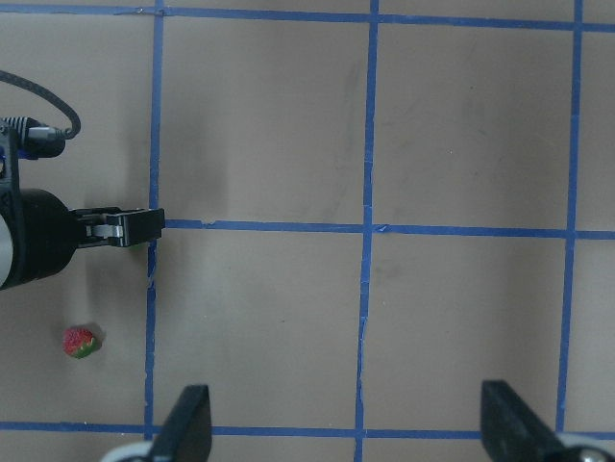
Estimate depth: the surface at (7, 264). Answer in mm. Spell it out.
three hundred fifteen millimetres

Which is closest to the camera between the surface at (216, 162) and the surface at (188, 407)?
the surface at (188, 407)

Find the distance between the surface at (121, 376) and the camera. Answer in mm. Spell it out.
five hundred eight millimetres

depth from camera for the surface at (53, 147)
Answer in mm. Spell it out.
three hundred seventy-one millimetres

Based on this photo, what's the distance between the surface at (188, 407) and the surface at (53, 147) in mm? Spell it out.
three hundred twenty-five millimetres

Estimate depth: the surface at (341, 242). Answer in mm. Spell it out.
five hundred eleven millimetres

